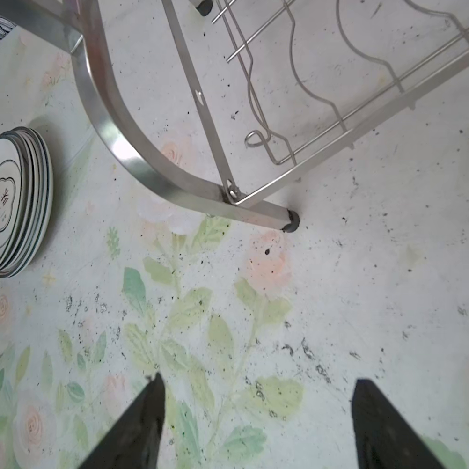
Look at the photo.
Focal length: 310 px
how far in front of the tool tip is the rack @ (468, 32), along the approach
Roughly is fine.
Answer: Still 16 cm.
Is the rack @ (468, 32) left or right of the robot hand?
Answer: It's right for the rack @ (468, 32).
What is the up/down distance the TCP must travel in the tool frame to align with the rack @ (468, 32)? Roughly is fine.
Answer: Looks like 10 cm up.
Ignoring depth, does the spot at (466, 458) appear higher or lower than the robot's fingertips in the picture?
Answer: In the picture, the spot at (466, 458) appears lower than the robot's fingertips.
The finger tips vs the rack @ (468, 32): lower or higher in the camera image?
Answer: The finger tips are lower in the camera image.
